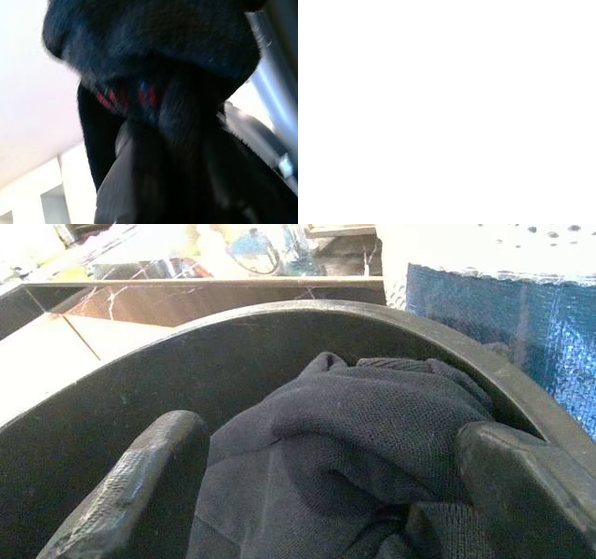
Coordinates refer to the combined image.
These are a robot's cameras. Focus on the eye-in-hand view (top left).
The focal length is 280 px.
The z-distance from the camera to the point at (196, 7) is 0.061 meters.
The z-distance from the camera to the point at (189, 164) is 0.064 meters.
The z-distance from the camera to the point at (181, 73) is 0.067 meters.
